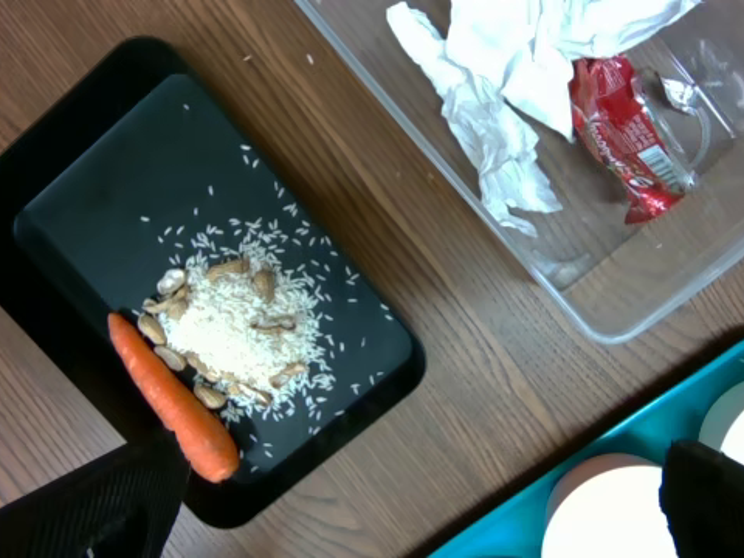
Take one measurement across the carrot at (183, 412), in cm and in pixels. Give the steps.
Actual size ≈ 13.0 cm
Endpoints: (118, 315), (228, 477)
Size in the image = √((228 - 118)² + (477 - 315)²) = 196 px
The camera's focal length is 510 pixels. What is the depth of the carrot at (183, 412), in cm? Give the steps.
Depth = focal length × actual size / size in the image = 510 × 13.0 / 196 = 33.8 cm
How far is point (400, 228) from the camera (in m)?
0.34
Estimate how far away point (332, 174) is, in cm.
33.5
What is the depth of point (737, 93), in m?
0.31
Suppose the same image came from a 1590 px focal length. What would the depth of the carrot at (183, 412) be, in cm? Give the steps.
Depth = focal length × actual size / size in the image = 1590 × 13.0 / 196 = 105.5 cm
